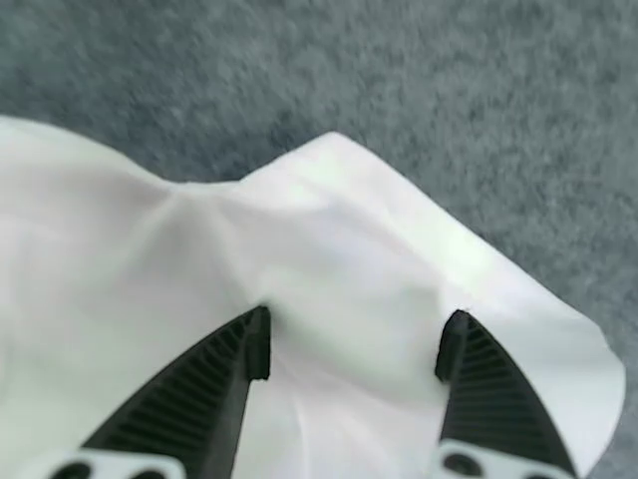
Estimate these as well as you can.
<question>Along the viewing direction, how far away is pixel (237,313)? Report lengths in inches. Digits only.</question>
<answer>5.8</answer>
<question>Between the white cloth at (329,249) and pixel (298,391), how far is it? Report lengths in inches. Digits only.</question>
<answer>1.9</answer>
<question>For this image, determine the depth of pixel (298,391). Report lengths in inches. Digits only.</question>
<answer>5.8</answer>
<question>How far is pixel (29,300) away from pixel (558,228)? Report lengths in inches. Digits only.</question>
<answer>7.0</answer>
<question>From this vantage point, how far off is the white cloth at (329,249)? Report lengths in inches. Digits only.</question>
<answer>5.6</answer>
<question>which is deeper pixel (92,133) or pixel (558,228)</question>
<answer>pixel (92,133)</answer>
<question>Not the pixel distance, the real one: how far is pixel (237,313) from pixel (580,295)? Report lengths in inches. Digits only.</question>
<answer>4.4</answer>
